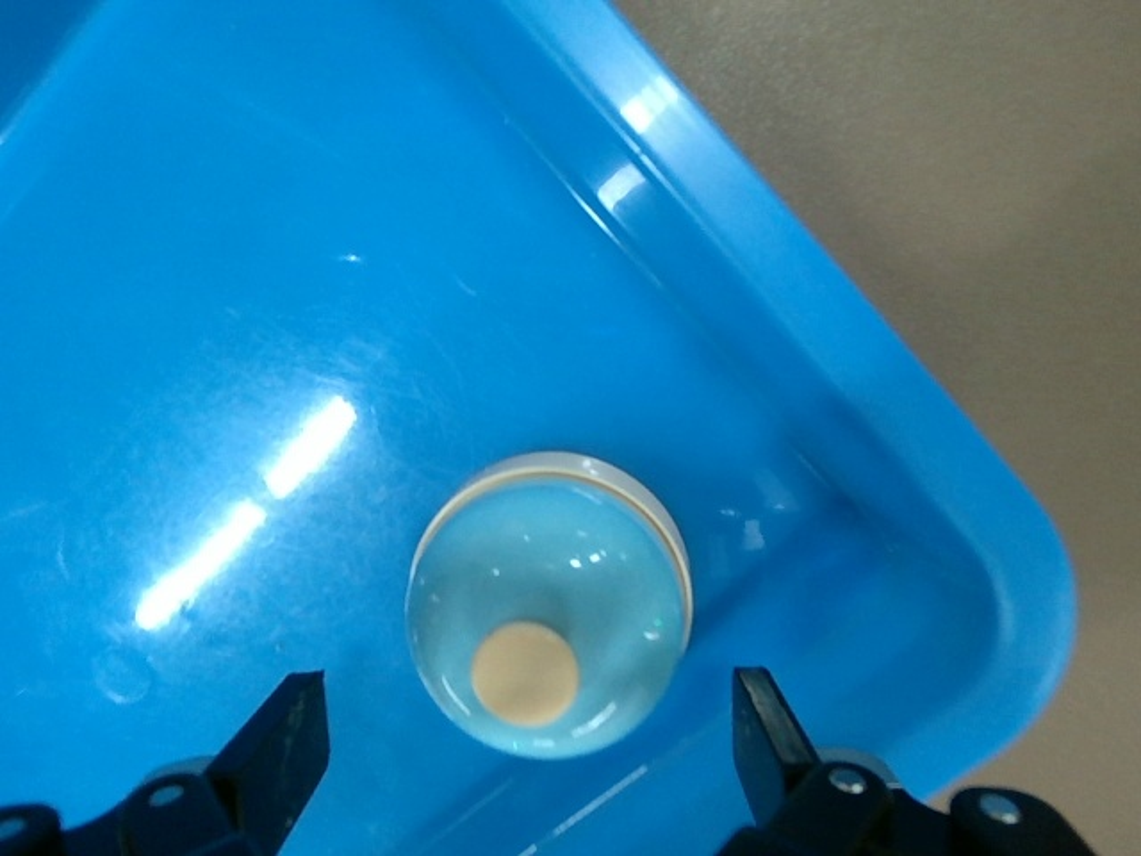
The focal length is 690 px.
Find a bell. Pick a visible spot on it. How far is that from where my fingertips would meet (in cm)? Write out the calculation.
Where the fingertips would meet: at (529, 682), depth ≈ 16.4 cm
Bell: at (549, 605), depth ≈ 12.8 cm
Forward = object depth - fingertip depth = 12.8 - 16.4 = -3.6 cm
Right of the fingertips ≈ 0.6 cm
Down from the fingertips ≈ -2.7 cm
Distance = √(forward² + right² + down²) = √((-3.6)² + 0.6² + (-2.7)²) = 4.5 cm
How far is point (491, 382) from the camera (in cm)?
15.9
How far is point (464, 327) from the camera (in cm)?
15.7
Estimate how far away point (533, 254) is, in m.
0.153
